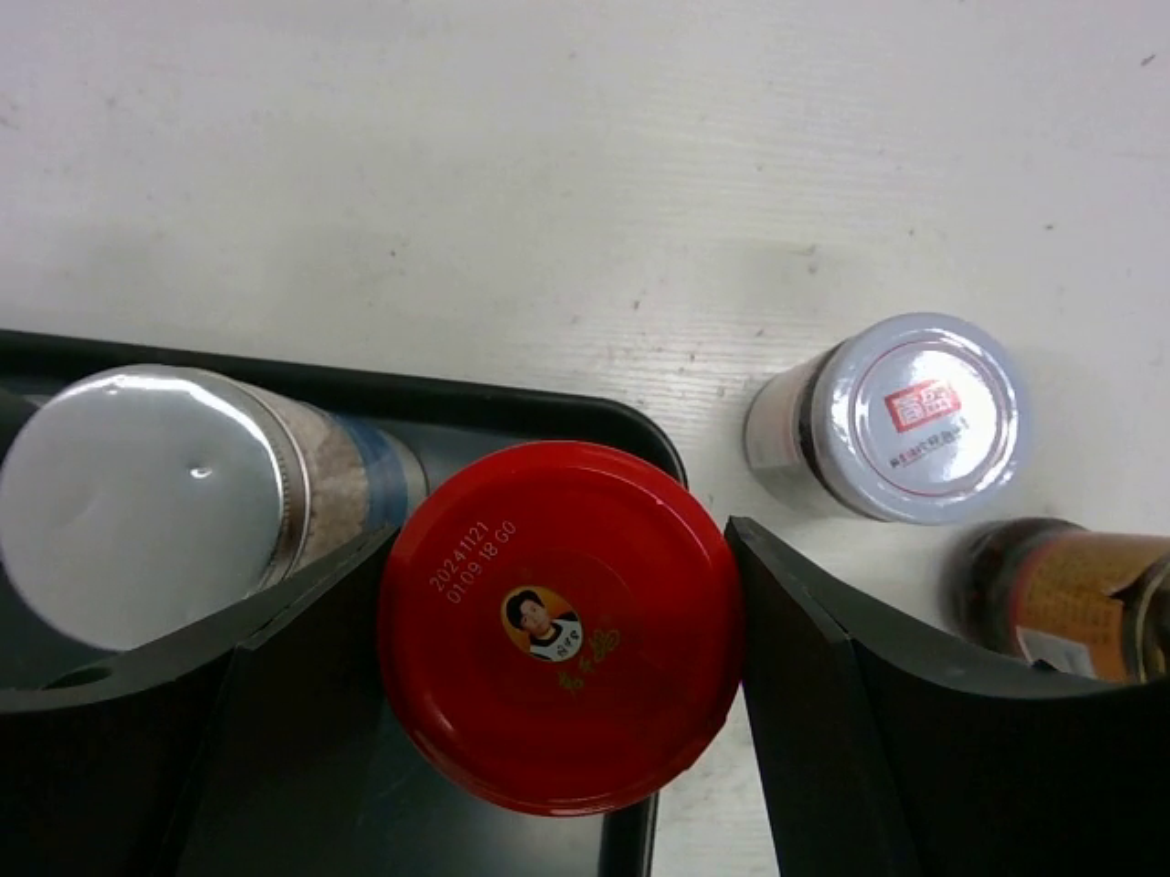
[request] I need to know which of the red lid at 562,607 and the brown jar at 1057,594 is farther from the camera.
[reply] the brown jar
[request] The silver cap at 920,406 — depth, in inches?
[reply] 8.0 in
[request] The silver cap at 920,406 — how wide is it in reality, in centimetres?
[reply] 6.2 cm
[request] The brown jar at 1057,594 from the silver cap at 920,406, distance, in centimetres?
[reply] 8.8 cm
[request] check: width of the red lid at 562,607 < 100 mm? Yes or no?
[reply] yes
